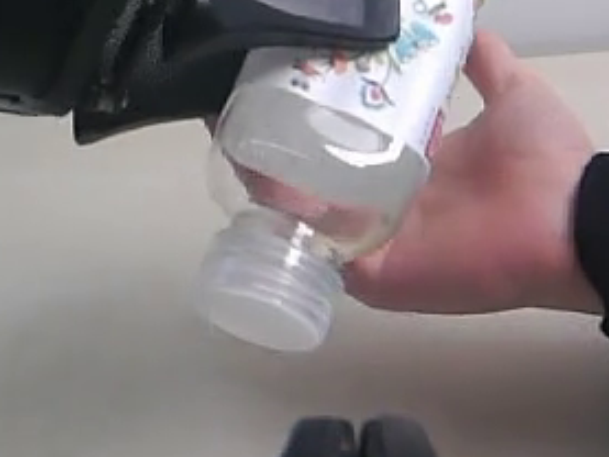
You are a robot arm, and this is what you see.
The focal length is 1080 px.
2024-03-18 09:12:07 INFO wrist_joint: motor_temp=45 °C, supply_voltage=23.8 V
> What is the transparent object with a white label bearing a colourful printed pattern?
It is a bottle.
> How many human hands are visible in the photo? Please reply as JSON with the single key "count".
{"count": 1}
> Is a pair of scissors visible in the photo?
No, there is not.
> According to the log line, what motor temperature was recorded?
The recorded motor temperature was 45 °C.
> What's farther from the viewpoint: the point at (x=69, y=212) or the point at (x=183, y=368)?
The point at (x=69, y=212) is more distant.
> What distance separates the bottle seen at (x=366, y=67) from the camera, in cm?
It's 29.8 cm away.
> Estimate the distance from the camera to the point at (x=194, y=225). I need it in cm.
That's 61.1 cm.
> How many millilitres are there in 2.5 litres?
2,500 millilitres
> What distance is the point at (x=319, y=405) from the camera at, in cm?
Looks like 46.4 cm.
